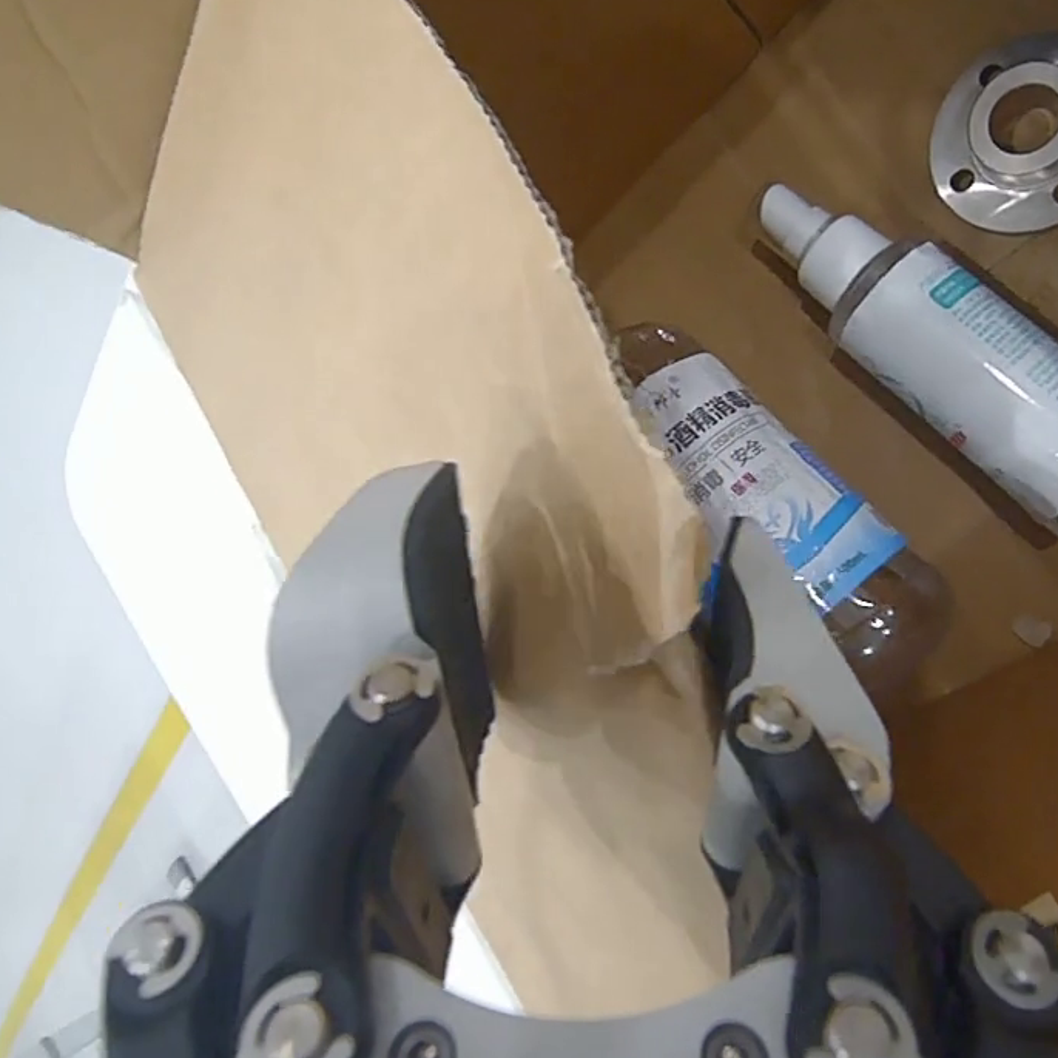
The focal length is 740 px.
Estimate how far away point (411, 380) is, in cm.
14.0
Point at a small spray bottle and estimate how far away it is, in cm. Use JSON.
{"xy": [1014, 370], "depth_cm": 20.3}
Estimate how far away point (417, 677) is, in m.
0.091
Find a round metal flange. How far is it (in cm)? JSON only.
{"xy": [1034, 139], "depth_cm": 22.2}
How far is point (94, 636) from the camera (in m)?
1.851
